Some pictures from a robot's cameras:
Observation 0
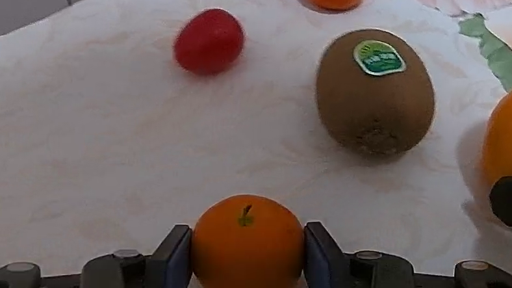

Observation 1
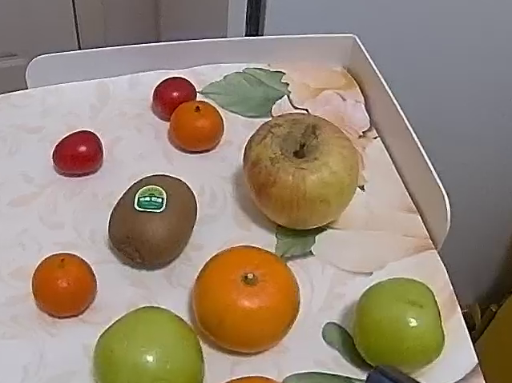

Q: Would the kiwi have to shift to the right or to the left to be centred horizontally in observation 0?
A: Left
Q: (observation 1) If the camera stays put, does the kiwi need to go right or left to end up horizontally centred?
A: Right
